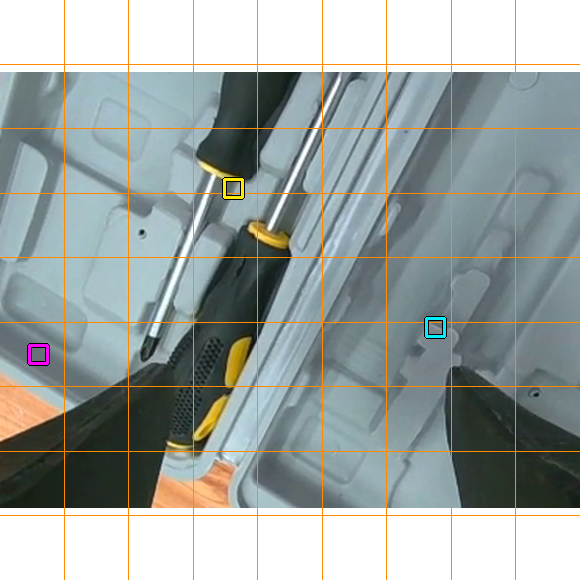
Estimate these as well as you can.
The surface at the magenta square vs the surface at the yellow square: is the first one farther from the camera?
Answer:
Yes.
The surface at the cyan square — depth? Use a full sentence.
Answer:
From the viewpoint of this photo, the surface at the cyan square is 18.7 cm away.
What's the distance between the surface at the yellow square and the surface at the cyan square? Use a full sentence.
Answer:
From the surface at the yellow square to the surface at the cyan square it is 7.8 cm.
